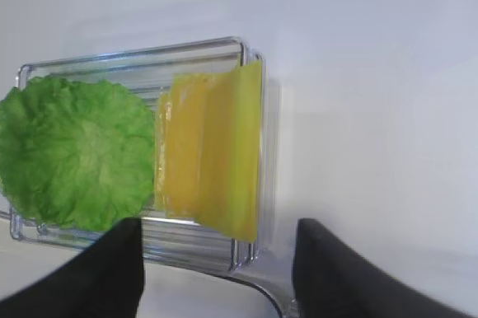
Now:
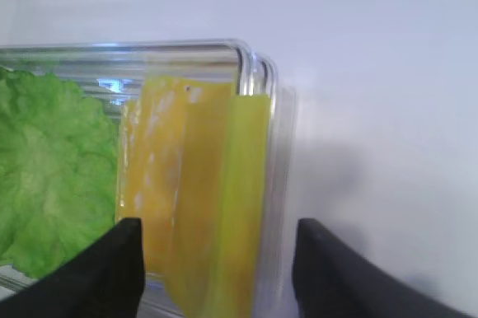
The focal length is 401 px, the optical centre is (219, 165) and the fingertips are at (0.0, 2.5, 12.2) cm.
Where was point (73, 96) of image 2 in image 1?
[120, 95]
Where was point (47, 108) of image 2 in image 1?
[99, 106]
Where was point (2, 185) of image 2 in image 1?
[65, 166]
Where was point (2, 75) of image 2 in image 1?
[66, 84]
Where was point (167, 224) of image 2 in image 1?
[195, 176]
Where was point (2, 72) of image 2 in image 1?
[66, 82]
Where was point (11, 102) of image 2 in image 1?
[72, 104]
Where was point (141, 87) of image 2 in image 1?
[170, 84]
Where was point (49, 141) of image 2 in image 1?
[101, 130]
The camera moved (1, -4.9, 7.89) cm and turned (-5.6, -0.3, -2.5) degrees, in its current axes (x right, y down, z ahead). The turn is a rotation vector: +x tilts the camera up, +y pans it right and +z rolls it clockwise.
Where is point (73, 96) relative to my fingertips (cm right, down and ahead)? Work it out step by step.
Same point in image 1: (120, 95)
Lens distortion: small
With the camera's turn undone = (120, 95) rotated by (5.6, 0.3, 2.5) degrees = (124, 50)
Shift in x = 124 − 73 = 51 px
Pixels from centre = 124 − 219 = -95 px
Depth = (focal length × move right − pixels from centre × move ahead) / shift = (401 × 1 − (-95) × 7.89) / 51 = (401 − (-749.55)) / 51 = 1150.55 / 51 = 22.6 cm
Right of the camera = (x − centre x) × depth / focal length = (73 − 219) × 22.6 / 401 = -8.2 cm
Down from the camera = (y − centre y) × depth / focal length = (96 − 165) × 22.6 / 401 = -3.9 cm
Offset = (right, down, depth) − fingertips = (-8.2, -3.9, 22.6) − (0.0, 2.5, 12.2) = (-8.2, -6.4, 10.4) cm
Between the fingers? no
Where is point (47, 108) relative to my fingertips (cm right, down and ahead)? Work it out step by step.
Same point in image 1: (99, 106)
Lens distortion: small
With the camera's turn undone = (99, 106) rotated by (5.6, 0.3, 2.5) degrees = (102, 60)
Shift in x = 102 − 47 = 55 px
Pixels from centre = 102 − 219 = -117 px
Depth = (focal length × move right − pixels from centre × move ahead) / shift = (401 × 1 − (-117) × 7.89) / 55 = (401 − (-923.13)) / 55 = 1324.13 / 55 = 24.1 cm
Right of the camera = (x − centre x) × depth / focal length = (47 − 219) × 24.1 / 401 = -10.3 cm
Down from the camera = (y − centre y) × depth / focal length = (108 − 165) × 24.1 / 401 = -3.4 cm
Offset = (right, down, depth) − fingertips = (-10.3, -3.4, 24.1) − (0.0, 2.5, 12.2) = (-10.3, -5.9, 11.9) cm
Between the fingers? no
